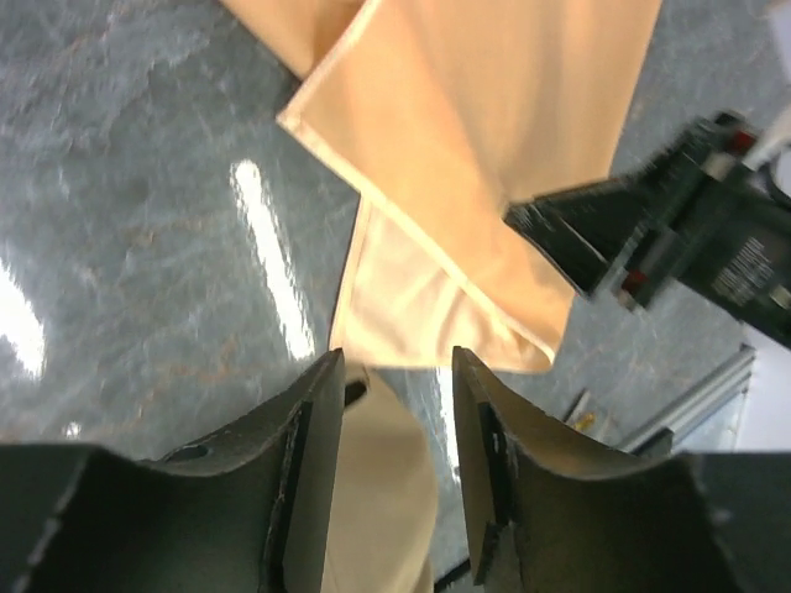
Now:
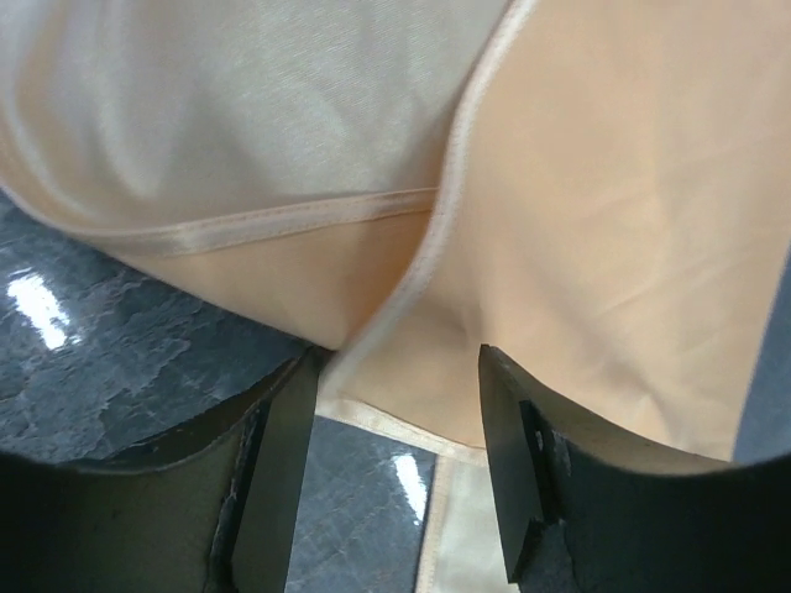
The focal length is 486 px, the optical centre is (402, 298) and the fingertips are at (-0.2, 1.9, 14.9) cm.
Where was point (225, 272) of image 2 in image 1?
out of view
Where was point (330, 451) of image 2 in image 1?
[288, 161]
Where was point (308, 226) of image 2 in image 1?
out of view
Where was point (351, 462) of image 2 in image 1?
[301, 176]
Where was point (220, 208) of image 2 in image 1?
out of view
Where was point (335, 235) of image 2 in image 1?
out of view
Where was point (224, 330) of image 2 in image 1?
[232, 41]
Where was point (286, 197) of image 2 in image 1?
out of view
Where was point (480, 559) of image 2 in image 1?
[384, 302]
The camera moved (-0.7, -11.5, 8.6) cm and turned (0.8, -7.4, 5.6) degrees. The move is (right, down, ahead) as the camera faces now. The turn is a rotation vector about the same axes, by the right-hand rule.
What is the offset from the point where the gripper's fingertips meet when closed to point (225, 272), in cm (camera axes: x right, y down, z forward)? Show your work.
In image 1: out of view, so can't triangulate
Estimated depth ≈ 13.3 cm
Right of the camera = (x − centre x) × depth ÷ focal length = (225 − 402) × 13.3 ÷ 486 = -4.8 cm
Down from the camera = (y − centre y) × depth ÷ focal length = (272 − 298) × 13.3 ÷ 486 = -0.7 cm
From the fingertips = (right, down, depth) − fingertips = (-4.8, -0.7, 13.3) − (-0.2, 1.9, 14.9) = (-4.6, -2.6, -1.6) cm
Between the fingers? no
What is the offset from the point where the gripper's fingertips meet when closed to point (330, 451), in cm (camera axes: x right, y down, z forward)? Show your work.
In image 1: (288, 161)
Lens distortion: small
Without the rotation = (288, 161) rotated by (-0.8, 7.4, -5.6) degrees = (341, 180)
Disparity in y = 180 − 451 = -271 px
Pixels from centre = 180 − 298 = -118 px
Depth = (focal length × move down − pixels from centre × move ahead) ÷ disparity = (486 × (-11.5) − (-118) × 8.6) ÷ (-271) = (-5589 − (-1014.8)) ÷ (-271) = -4574.2 ÷ (-271) = 16.9 cm
Right of the camera = (x − centre x) × depth ÷ focal length = (330 − 402) × 16.9 ÷ 486 = -2.5 cm
Down from the camera = (y − centre y) × depth ÷ focal length = (451 − 298) × 16.9 ÷ 486 = 5.3 cm
From the fingertips = (right, down, depth) − fingertips = (-2.5, 5.3, 16.9) − (-0.2, 1.9, 14.9) = (-2.3, 3.4, 2.0) cm
Between the fingers? no
